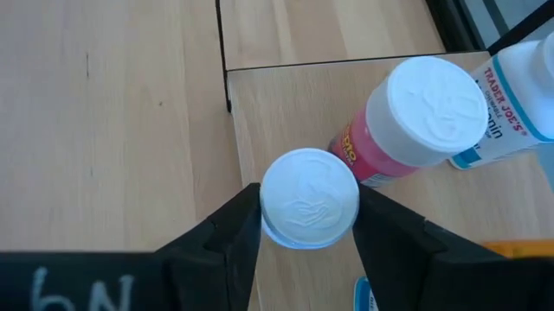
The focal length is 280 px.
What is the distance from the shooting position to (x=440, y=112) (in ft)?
0.308

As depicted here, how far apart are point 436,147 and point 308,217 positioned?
0.048 meters

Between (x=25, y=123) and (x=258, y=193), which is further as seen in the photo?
(x=25, y=123)

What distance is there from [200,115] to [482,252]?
0.191 metres

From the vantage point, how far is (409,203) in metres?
0.163

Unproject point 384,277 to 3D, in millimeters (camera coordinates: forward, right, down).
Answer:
(79, 31, 35)

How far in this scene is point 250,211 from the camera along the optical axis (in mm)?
85

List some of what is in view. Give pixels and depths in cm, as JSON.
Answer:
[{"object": "blue label", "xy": [519, 95], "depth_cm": 12.6}, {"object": "pink-red bottle", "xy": [415, 121], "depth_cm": 9.2}, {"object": "shelf", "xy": [286, 95], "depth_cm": 17.6}, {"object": "small white-capped bottle", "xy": [309, 199], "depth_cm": 9.5}]

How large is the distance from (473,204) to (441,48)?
166 millimetres

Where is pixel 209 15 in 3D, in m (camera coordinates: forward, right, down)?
(0.245, -0.057, -0.121)

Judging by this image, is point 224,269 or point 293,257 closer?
point 224,269

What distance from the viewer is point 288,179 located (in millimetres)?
98

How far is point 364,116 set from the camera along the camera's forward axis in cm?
11.3

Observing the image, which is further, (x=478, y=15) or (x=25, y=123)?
(x=478, y=15)

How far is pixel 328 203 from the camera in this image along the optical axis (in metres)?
0.094

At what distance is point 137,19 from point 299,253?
22.7 centimetres

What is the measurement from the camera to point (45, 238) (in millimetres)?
175

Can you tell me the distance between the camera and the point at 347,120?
6.90 inches
